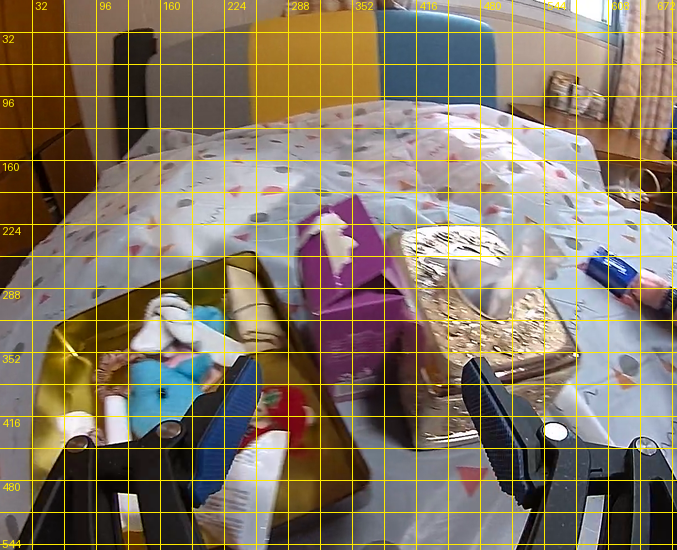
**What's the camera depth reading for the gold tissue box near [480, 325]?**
20.6 centimetres

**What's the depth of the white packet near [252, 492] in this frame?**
16.3 centimetres

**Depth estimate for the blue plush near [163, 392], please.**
22.6 centimetres

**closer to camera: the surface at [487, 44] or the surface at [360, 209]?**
the surface at [360, 209]

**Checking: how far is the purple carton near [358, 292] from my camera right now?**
21.4 centimetres

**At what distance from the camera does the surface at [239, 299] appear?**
33.2 centimetres

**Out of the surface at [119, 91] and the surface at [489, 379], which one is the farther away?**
the surface at [119, 91]

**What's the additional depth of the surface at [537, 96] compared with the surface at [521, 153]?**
56.3 centimetres

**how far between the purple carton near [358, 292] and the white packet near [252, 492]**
14.0 centimetres

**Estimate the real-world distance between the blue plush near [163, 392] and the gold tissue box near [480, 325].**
23.4 centimetres

